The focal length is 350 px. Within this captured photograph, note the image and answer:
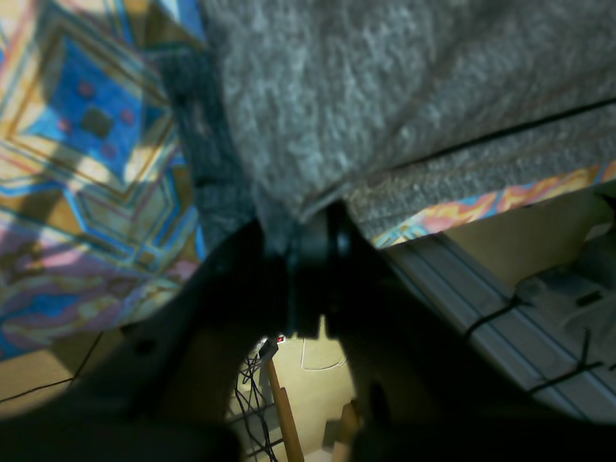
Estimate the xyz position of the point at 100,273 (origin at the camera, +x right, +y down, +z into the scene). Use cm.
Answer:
(-8.6, 1.8, 14.2)

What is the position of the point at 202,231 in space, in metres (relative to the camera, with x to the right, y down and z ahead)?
(-0.045, 0.000, 0.149)

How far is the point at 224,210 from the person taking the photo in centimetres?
14.4

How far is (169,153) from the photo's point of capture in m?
0.13

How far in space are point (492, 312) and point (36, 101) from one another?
0.946 ft

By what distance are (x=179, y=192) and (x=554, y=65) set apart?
158 mm

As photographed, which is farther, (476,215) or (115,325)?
(476,215)

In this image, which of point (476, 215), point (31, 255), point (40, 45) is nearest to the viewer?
point (40, 45)

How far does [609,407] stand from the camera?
0.670ft

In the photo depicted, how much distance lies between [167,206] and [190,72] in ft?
0.17

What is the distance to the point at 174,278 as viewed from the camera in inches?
6.15

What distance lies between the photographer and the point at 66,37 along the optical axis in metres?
0.10

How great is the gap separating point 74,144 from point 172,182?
0.03m

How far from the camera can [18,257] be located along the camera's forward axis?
127mm

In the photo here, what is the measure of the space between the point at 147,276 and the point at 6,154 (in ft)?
0.22

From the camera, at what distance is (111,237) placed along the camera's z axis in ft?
0.45

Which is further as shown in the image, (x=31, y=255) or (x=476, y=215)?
(x=476, y=215)

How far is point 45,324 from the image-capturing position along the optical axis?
0.474 ft

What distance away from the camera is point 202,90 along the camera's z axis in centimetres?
12.0

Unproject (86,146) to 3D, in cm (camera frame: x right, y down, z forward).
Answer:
(-7.5, -2.9, 11.7)

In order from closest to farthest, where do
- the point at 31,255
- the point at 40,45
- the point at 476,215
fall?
the point at 40,45 → the point at 31,255 → the point at 476,215

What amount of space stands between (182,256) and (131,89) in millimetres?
70

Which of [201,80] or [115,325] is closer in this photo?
[201,80]
